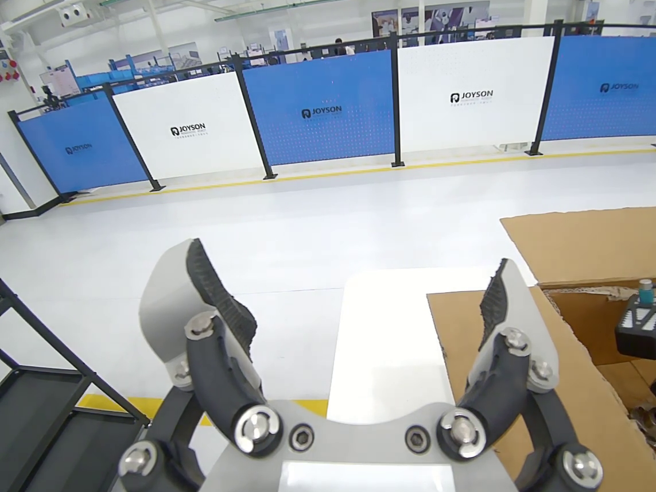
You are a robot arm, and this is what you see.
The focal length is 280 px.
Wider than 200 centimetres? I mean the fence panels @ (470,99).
no
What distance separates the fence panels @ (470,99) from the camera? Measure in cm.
roughly 256.3 centimetres
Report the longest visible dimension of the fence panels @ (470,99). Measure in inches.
roughly 53.8 inches
